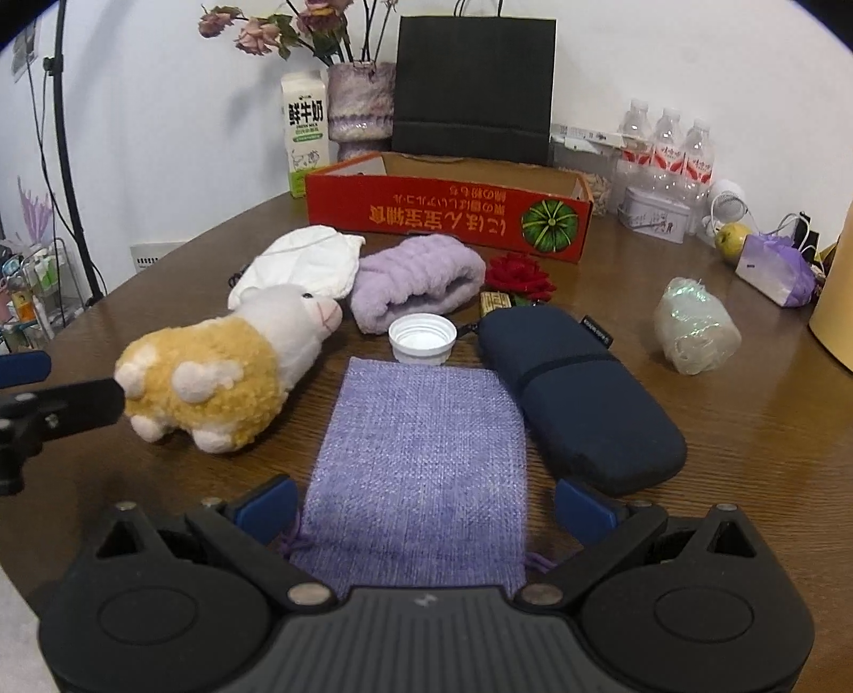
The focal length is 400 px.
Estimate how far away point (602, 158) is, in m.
0.50
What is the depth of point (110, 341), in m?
0.26
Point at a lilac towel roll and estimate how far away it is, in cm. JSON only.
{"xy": [416, 283], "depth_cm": 24.5}
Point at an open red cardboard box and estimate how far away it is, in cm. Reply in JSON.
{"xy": [448, 214], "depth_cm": 39.1}
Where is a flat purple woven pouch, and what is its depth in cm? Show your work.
Location: (421, 459)
Edge pixels: (311, 475), (527, 483)
Apparent span = sqrt((527 - 311)^2 + (483 - 475)^2) = 216 px
Actual span ≈ 9.5 cm
Distance from the camera = focal length * actual span / apparent span = 400 * 9.5 / 216 = 17.6 cm
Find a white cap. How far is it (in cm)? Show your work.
Location: (421, 336)
Edge pixels: (388, 336), (455, 341)
Apparent span = sqrt((455 - 388)^2 + (341 - 336)^2) = 67 px
Actual span ≈ 4.0 cm
Distance from the camera = focal length * actual span / apparent span = 400 * 4.0 / 67 = 23.9 cm
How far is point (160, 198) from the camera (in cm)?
84.8
